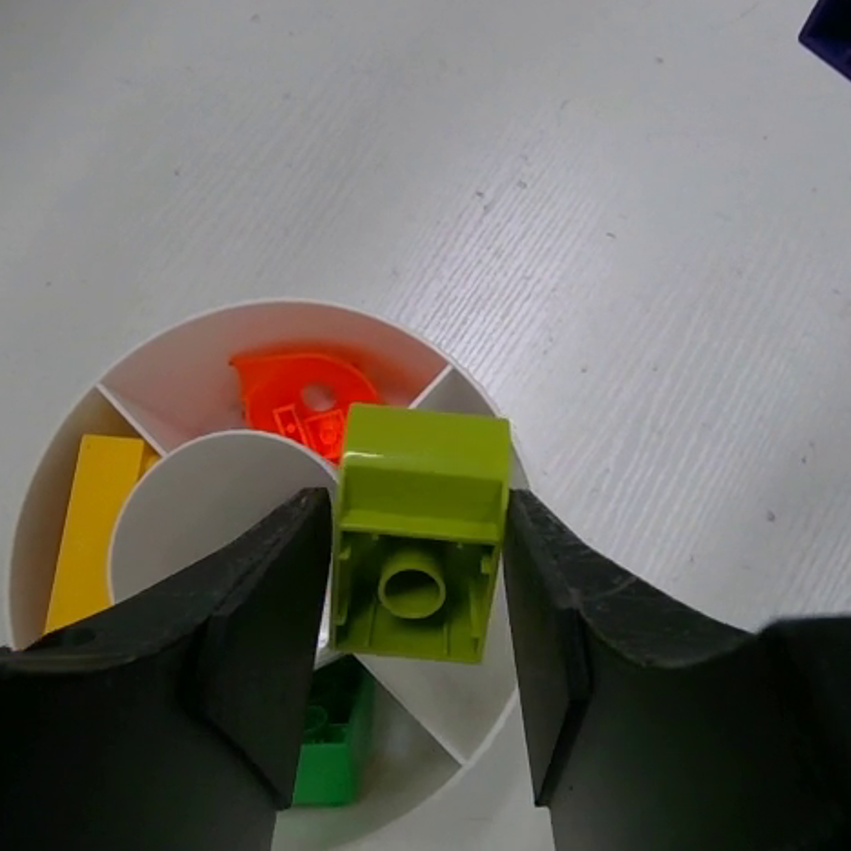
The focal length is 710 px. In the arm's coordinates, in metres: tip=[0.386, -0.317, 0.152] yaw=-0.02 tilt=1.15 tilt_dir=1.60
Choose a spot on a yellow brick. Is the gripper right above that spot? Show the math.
Yellow brick: at (113, 460)
Spot straight below the gripper: (411, 502)
Error right in the picture ≈ -0.091 m
Error up in the picture ≈ 0.020 m
Picture right, in the arm's axes = (cos(yaw), sin(yaw)) = (cos(-0.02), sin(-0.02)) = (1.000, -0.020)
Picture up, in the arm's axes = (-sin(yaw), cos(yaw)) = (0.020, 1.000)
Move = error right * picture right + error up * picture up = -0.091 * (1.000, -0.020) + 0.020 * (0.020, 1.000) = (-0.091, 0.022) m
New position = tip + move = (0.386, -0.317) + (-0.091, 0.022) = (0.295, -0.295) m
Length of the move = sqrt((-0.091)^2 + 0.022^2) = 0.094 m
Lined up (within 0.02 m)? 0.094 >= 0.02, so no
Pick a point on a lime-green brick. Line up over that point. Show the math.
Lime-green brick: at (424, 479)
Spot straight below the gripper: (411, 502)
Error right in the picture ≈ 0.005 m
Error up in the picture ≈ 0.001 m
Picture right, in the arm's axes = (cos(yaw), sin(yaw)) = (cos(-0.02), sin(-0.02)) = (1.000, -0.020)
Picture up, in the arm's axes = (-sin(yaw), cos(yaw)) = (0.020, 1.000)
Move = error right * picture right + error up * picture up = 0.005 * (1.000, -0.020) + 0.001 * (0.020, 1.000) = (0.005, 0.001) m
New position = tip + move = (0.386, -0.317) + (0.005, 0.001) = (0.391, -0.316) m
Length of the move = sqrt(0.005^2 + 0.001^2) = 0.005 m
Lined up already (within 0.02 m)? 0.005 < 0.02, so yes
